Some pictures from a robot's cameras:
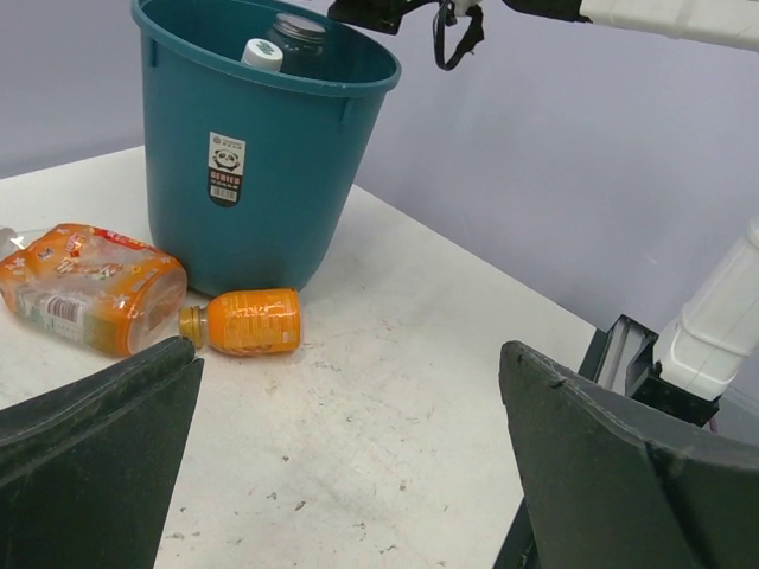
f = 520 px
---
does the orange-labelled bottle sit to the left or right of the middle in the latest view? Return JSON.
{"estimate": "left"}
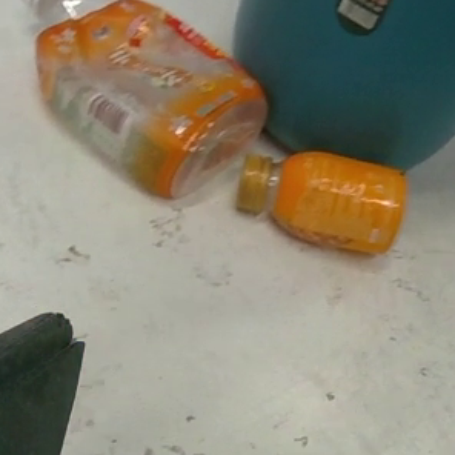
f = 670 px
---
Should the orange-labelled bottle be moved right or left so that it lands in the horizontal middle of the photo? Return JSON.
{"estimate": "left"}
